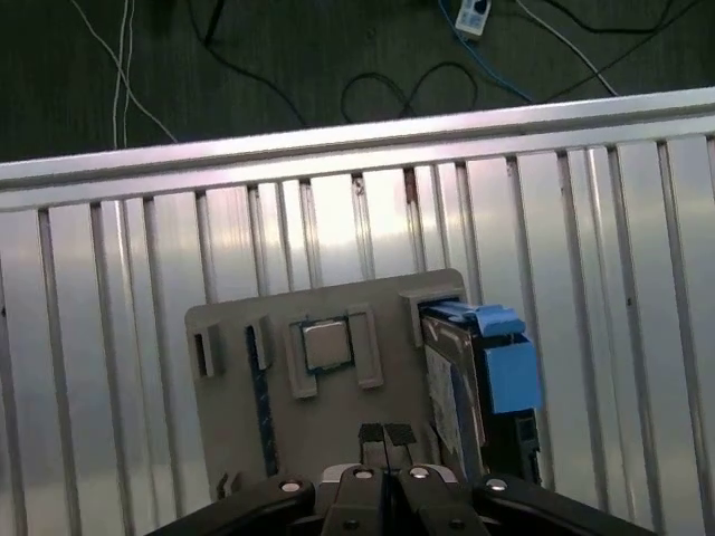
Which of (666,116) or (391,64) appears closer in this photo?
(666,116)

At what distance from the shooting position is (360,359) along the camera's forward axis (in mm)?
319

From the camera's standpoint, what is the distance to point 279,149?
0.337 metres

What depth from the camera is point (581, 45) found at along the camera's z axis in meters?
1.210

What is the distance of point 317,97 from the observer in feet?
3.903

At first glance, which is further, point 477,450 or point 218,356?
point 218,356

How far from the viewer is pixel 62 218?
13.14 inches

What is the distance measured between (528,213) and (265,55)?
107.3cm

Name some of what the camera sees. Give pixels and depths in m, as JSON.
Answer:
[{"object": "grey plastic fixture", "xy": [228, 414], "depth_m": 0.323}, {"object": "flat silver-grey metal disk", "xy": [451, 385], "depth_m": 0.225}]

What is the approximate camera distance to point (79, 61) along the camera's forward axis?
1.191 m

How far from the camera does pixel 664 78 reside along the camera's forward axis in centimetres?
121.5

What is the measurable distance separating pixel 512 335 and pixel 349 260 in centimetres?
17.6

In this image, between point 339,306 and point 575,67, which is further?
point 575,67

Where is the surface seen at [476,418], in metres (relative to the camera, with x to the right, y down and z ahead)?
(0.051, 0.061, 0.185)

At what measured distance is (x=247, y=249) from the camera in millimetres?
335

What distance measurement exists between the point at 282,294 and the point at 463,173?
0.551ft

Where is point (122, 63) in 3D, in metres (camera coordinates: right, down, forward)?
(-0.631, -0.570, 1.189)

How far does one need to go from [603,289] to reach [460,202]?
0.130 m
